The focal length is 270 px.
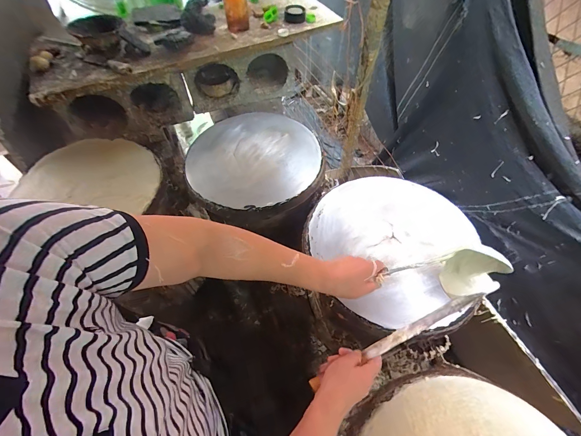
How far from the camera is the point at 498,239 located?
3.681 ft

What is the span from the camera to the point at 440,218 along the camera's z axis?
0.642 metres

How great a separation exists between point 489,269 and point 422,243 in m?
0.125

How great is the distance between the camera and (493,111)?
100.9cm

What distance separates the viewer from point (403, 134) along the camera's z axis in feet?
4.634

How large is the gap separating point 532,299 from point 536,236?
40.9 cm

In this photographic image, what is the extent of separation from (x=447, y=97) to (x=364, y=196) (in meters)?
0.856

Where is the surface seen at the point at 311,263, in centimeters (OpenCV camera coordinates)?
(3.3, 7.1, 42.4)

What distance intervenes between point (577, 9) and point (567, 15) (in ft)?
0.078

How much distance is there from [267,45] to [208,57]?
0.194 m

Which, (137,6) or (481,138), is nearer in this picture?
(137,6)

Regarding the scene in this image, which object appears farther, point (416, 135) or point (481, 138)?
point (416, 135)

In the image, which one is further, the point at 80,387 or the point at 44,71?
the point at 44,71

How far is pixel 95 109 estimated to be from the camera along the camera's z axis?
2.709 feet

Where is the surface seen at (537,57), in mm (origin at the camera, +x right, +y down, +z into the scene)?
(779, -508, 863)

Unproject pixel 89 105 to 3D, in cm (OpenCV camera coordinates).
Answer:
(-59.9, -33.6, 81.4)

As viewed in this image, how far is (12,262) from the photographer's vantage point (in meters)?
0.182

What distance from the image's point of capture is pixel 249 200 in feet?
2.186

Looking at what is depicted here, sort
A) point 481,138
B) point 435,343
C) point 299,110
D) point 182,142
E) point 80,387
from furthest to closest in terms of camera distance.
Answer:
1. point 299,110
2. point 182,142
3. point 481,138
4. point 435,343
5. point 80,387

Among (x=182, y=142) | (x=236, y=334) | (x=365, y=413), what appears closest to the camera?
(x=365, y=413)

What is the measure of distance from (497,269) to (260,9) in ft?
3.421

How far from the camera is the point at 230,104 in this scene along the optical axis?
964 millimetres

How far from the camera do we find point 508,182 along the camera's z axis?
1.033 metres
